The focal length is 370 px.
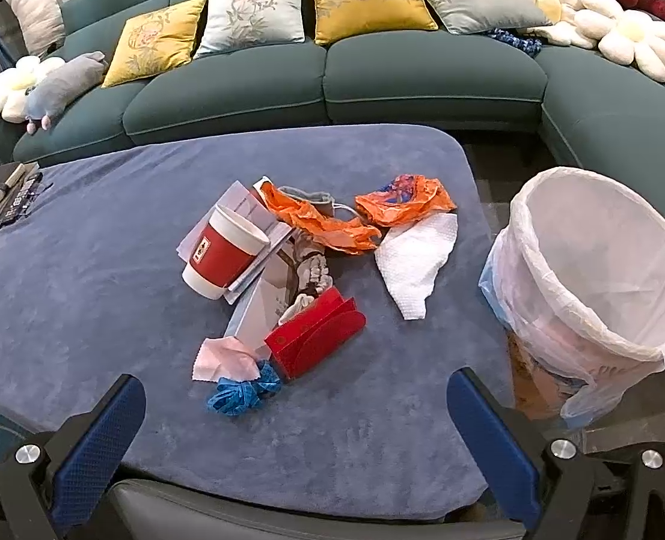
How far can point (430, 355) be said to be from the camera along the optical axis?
358mm

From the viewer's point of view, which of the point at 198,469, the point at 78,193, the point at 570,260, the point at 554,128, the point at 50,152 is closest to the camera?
the point at 198,469

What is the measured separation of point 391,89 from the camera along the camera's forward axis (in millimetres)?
987

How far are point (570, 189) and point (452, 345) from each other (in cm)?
25.3

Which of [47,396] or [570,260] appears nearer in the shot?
[47,396]

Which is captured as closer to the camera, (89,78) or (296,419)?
(296,419)

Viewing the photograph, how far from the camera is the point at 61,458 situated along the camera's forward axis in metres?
0.062

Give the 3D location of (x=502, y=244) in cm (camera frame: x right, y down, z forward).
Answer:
(20.4, -3.0, 41.0)

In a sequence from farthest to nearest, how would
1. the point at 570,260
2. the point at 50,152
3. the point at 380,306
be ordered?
the point at 50,152
the point at 570,260
the point at 380,306

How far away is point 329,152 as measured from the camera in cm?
60.2

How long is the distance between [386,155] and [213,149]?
326mm

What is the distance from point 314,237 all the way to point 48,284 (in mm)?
461

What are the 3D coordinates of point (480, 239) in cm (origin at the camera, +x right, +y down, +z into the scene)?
(18.9, -3.7, 44.5)

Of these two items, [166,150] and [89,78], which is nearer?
[166,150]

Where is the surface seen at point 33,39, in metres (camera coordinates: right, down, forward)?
(-1.679, -1.354, 1.287)

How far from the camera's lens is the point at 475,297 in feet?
1.290

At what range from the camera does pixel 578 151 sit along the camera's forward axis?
0.749 meters

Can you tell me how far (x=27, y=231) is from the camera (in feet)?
1.918

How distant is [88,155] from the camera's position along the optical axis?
115.9 centimetres

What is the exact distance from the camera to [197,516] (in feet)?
0.857

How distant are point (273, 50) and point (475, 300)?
1.135 meters

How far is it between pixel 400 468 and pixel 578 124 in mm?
925

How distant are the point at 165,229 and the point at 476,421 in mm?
531
